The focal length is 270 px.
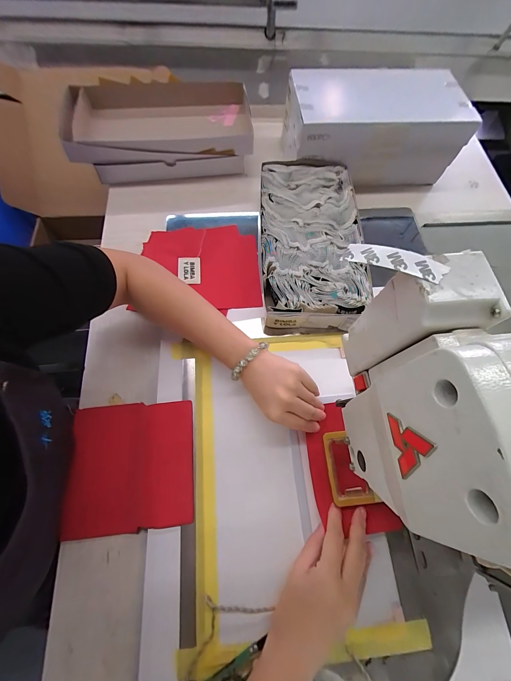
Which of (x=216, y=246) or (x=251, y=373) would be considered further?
(x=216, y=246)

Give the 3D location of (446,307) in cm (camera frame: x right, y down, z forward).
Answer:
(10.5, -1.8, 14.5)

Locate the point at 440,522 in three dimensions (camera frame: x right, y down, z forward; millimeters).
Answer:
(100, 98, 143)

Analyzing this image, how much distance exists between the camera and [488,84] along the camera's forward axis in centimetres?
83.3

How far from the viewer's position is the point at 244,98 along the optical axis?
54.3 centimetres

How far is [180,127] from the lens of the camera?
0.555 m

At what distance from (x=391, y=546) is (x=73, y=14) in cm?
126.4

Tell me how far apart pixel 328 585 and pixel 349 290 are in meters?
0.342

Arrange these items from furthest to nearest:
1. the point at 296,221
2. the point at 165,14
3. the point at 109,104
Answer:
the point at 165,14 > the point at 109,104 > the point at 296,221

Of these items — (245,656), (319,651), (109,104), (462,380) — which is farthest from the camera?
(109,104)

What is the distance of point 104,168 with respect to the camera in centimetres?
48.8

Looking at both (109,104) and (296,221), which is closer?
(296,221)

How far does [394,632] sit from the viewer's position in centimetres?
28.5

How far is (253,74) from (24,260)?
944 millimetres

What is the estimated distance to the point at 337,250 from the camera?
1.386 feet

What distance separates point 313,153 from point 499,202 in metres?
0.410

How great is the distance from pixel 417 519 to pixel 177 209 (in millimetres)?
555

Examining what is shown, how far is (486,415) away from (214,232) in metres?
0.463

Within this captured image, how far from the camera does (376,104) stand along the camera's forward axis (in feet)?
1.708

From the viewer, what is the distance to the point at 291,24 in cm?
78.9

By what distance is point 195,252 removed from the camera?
43.9 cm

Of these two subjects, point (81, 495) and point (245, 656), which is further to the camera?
point (81, 495)

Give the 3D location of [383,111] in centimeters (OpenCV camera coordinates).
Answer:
(25.6, -45.7, 52.8)
